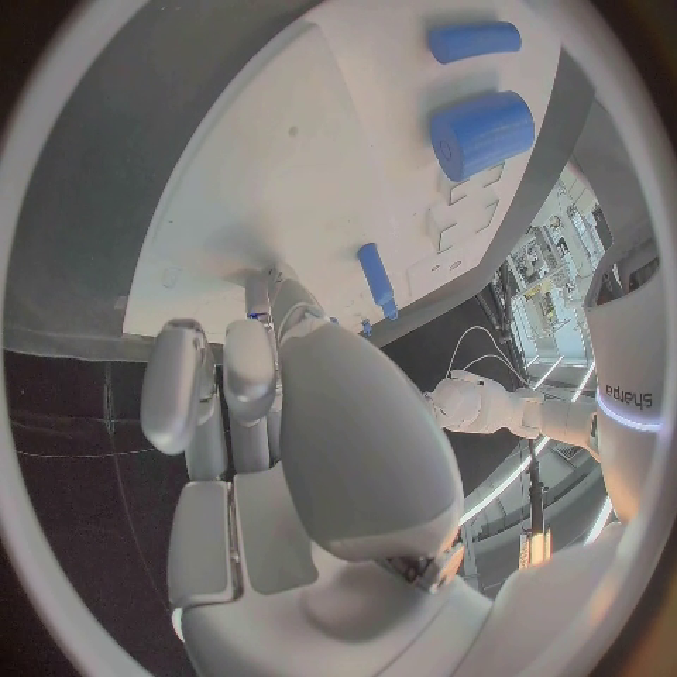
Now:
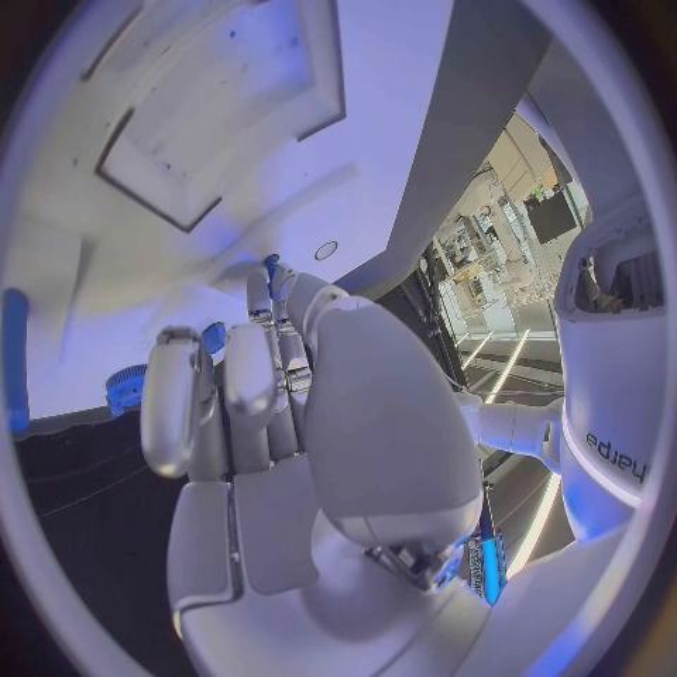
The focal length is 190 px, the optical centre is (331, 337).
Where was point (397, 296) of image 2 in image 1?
[474, 305]
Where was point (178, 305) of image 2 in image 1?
[388, 281]
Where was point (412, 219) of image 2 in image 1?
[495, 246]
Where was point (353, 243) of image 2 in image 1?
[463, 261]
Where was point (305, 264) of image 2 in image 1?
[441, 271]
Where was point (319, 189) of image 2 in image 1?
[463, 238]
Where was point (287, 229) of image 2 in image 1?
[446, 253]
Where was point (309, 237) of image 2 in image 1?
[450, 258]
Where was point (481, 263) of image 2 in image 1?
[553, 278]
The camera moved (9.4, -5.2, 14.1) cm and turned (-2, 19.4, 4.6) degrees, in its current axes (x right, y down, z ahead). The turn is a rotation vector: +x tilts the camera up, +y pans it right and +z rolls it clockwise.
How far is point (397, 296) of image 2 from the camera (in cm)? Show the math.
Same point in image 1: (474, 305)
Lens distortion: too large to triangulate
Depth ≈ 68.4 cm
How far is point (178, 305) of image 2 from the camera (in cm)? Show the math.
Same point in image 1: (388, 281)
Lens distortion: too large to triangulate
Depth ≈ 10.7 cm
